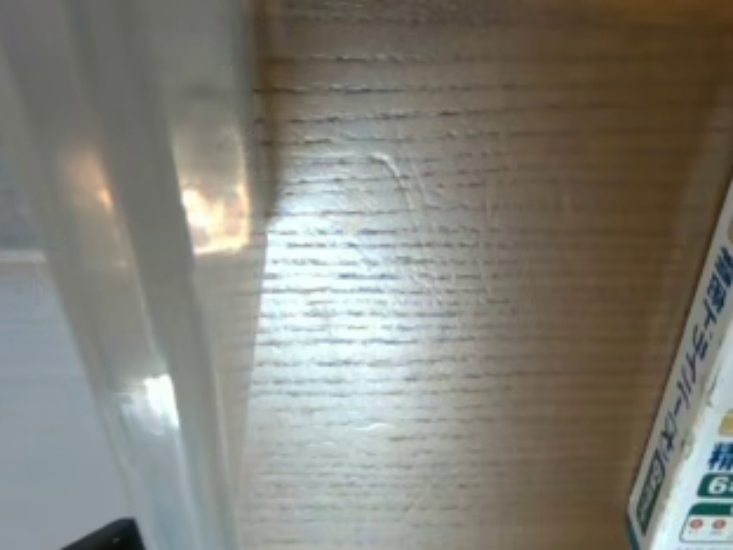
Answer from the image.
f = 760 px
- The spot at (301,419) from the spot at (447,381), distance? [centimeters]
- My estimate is 3.9 centimeters.
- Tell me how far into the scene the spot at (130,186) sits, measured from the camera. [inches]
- 6.4 inches from the camera.
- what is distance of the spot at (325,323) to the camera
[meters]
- It's roughly 0.181 meters from the lens.
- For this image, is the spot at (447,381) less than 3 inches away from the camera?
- No.
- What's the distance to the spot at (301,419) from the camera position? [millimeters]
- Its depth is about 199 millimeters.
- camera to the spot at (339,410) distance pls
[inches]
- About 7.7 inches from the camera.
